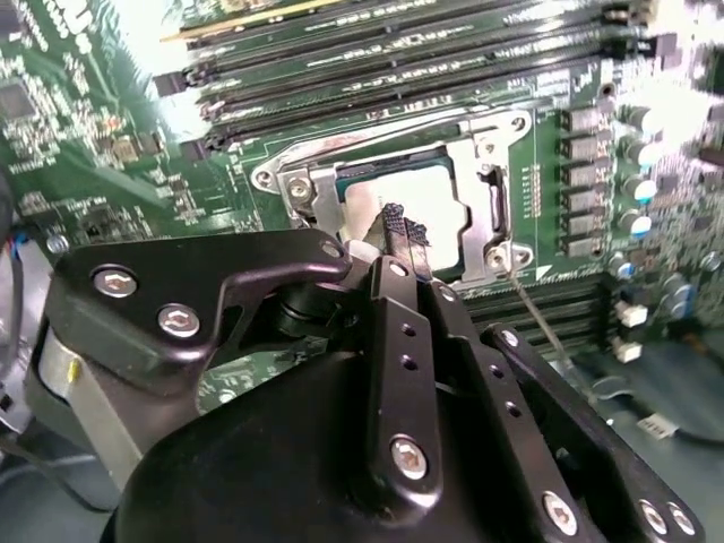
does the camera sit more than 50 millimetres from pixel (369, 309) yes
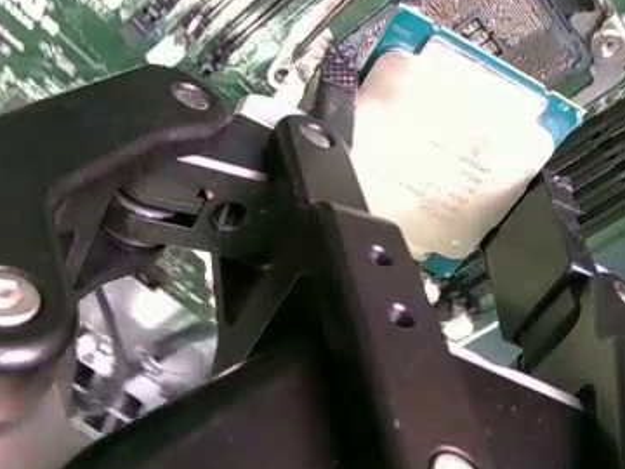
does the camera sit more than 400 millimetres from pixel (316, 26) no
